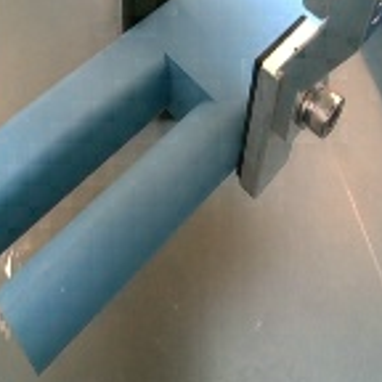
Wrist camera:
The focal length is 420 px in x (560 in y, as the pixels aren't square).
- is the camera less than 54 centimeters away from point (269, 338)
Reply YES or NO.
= YES.
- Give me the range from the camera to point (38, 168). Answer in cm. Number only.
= 12.2
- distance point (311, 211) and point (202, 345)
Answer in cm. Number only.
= 9.6
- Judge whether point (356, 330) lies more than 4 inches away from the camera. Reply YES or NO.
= YES.
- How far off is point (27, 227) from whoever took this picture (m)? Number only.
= 0.129
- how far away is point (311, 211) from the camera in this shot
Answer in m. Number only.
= 0.260
